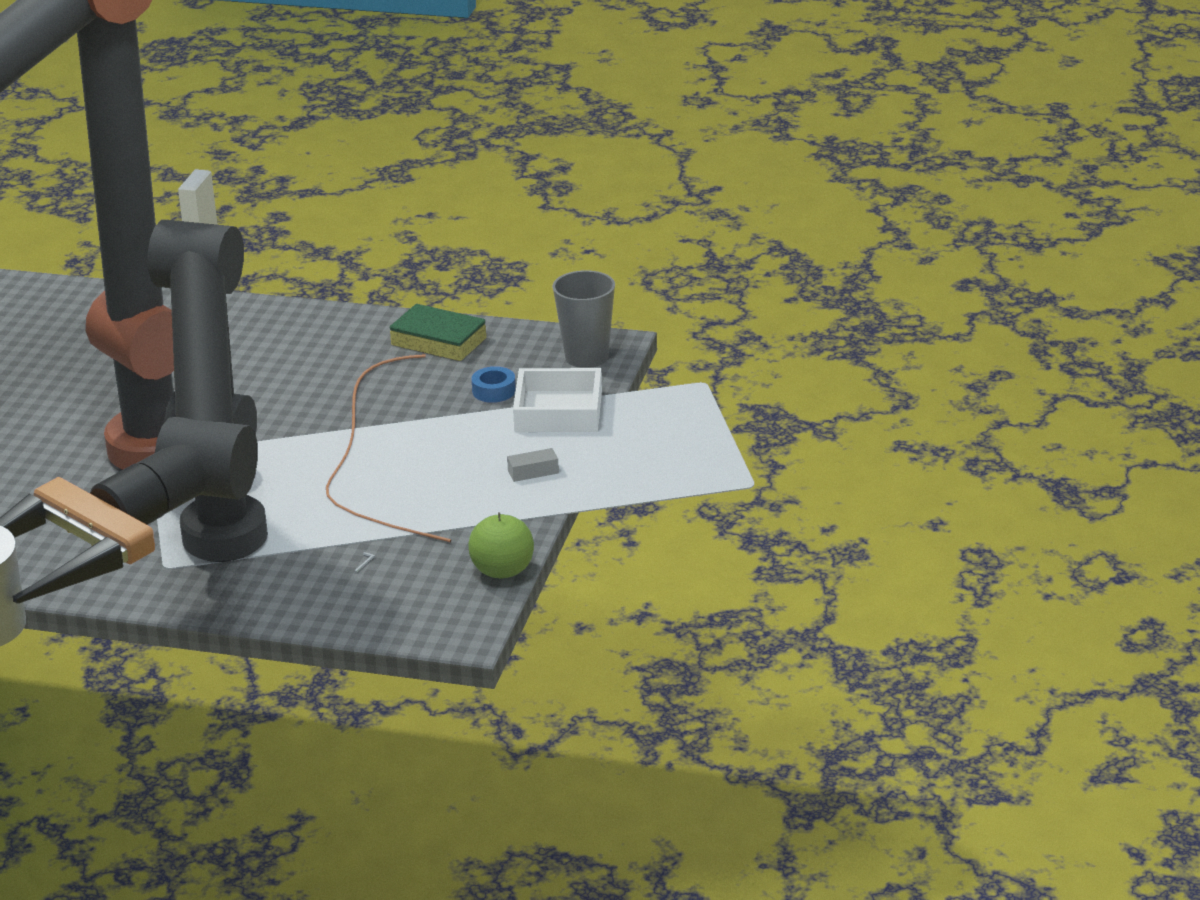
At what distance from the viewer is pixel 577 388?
3208mm

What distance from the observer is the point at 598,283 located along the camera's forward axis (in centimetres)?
326.4

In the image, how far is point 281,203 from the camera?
511.3cm

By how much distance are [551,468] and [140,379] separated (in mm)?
464

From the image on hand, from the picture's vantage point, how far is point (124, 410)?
10.106 feet

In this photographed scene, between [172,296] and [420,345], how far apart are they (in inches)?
23.37

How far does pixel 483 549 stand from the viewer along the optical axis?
285.9 centimetres

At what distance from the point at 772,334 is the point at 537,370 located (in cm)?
147.9

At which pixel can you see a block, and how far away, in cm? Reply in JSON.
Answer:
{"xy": [533, 464], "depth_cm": 304.7}

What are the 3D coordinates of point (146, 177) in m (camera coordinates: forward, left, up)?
(2.946, 0.484, 0.291)

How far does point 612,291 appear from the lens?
3223 mm

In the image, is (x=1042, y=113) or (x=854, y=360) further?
(x=1042, y=113)

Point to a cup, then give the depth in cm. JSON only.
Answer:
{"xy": [585, 316], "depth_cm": 321.8}

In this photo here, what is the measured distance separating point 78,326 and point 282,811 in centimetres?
69.4

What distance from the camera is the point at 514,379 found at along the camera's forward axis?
126.39 inches

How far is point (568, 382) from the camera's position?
10.512ft

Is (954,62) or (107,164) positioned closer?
(107,164)

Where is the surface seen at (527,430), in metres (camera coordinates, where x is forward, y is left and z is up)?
(3.139, 0.082, 0.022)
